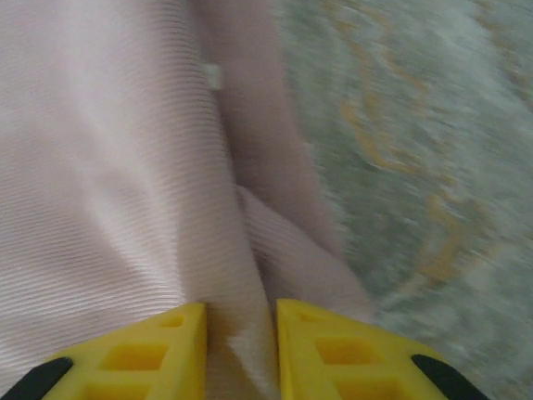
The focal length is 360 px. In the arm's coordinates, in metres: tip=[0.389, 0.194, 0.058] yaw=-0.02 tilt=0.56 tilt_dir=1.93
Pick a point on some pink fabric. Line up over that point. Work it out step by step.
Pink fabric: pixel (113, 192)
Spot straight below the gripper: (241, 318)
Gap right in the picture ≈ -0.047 m
Gap up in the picture ≈ 0.035 m
Picture right, in the arm's axes = (cos(yaw), sin(yaw)) = (cos(-0.02), sin(-0.02)) = (1.000, -0.020)
Picture up, in the arm's axes = (-sin(yaw), cos(yaw)) = (0.020, 1.000)
Move = gap right × picture right + gap up × picture up = -0.047 × (1.000, -0.020) + 0.035 × (0.020, 1.000) = (-0.046, 0.036) m
Goal = tip + move = (0.389, 0.194) + (-0.046, 0.036) = (0.343, 0.230) m
Length of the move = √((-0.046)² + 0.036²) = 0.058 m
Lined up before the move (within 0.02 m)? 0.058 ≥ 0.02, so no
